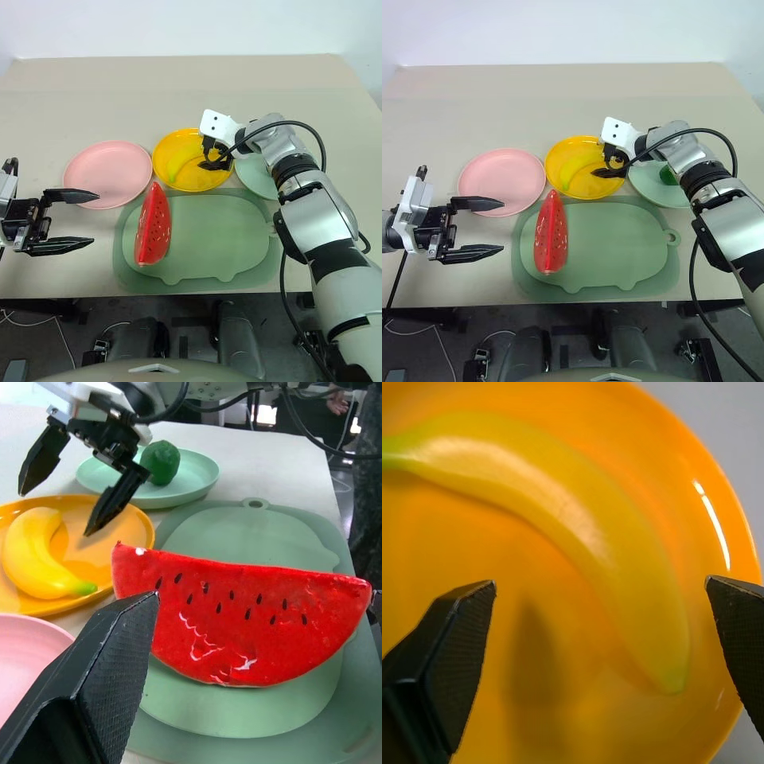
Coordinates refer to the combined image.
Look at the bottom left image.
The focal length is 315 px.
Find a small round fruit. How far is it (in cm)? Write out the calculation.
Pixel: (159, 461)
Endpoints: (144, 450), (175, 473)
Apparent span = √((175 - 144)² + (473 - 450)²) = 39 px
Actual span ≈ 4.9 cm
Depth = focal length · actual span / apparent span = 315 · 4.9 / 39 = 39.6 cm
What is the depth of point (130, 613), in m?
0.079
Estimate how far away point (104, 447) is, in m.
0.277
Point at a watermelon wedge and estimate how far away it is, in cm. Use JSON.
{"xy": [239, 624], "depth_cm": 18.8}
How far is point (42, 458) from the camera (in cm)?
30.3
